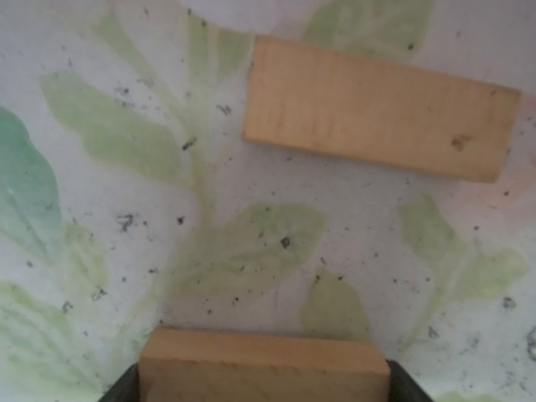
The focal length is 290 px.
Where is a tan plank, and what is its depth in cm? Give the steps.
Location: (258, 386)
Endpoints: (139, 378), (387, 394)
Span in the image = √((387 − 139)² + (394 − 378)²) = 249 px
True span ≈ 7.2 cm
Distance from the camera = focal length × true span ÷ span in the image = 290 × 7.2 ÷ 249 = 8.4 cm
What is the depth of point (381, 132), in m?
0.08
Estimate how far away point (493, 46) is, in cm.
9.0
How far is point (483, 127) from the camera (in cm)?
8.0
